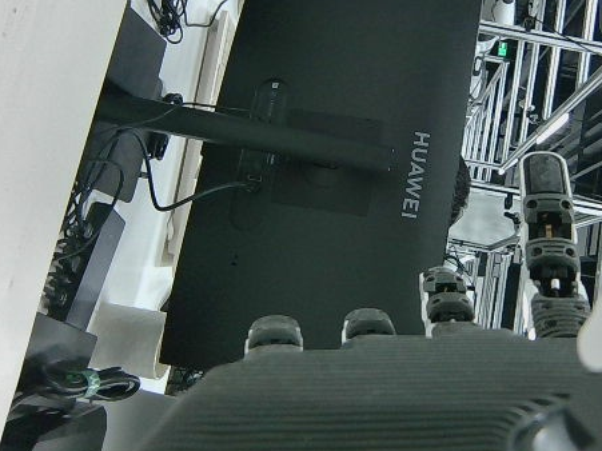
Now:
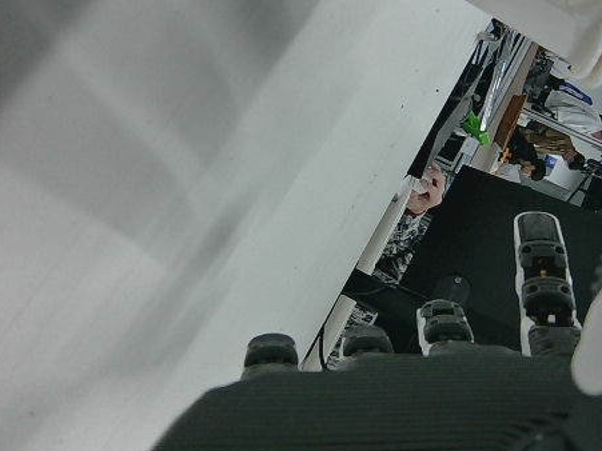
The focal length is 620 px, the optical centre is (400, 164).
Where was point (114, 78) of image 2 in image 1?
out of view
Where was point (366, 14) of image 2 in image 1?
out of view
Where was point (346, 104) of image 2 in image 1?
out of view
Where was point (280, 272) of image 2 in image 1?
out of view
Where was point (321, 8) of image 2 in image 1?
out of view
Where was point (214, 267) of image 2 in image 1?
out of view
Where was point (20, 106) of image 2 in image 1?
out of view
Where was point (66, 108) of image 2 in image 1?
out of view
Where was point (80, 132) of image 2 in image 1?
out of view
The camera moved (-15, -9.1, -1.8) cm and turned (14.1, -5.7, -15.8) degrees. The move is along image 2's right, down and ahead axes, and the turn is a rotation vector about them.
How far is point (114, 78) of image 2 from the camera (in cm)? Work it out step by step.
Same point in image 1: out of view, so can't triangulate
Depth by eye ≈ 15.7 cm
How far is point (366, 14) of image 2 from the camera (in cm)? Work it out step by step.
Same point in image 1: out of view, so can't triangulate
Depth by eye ≈ 31.0 cm
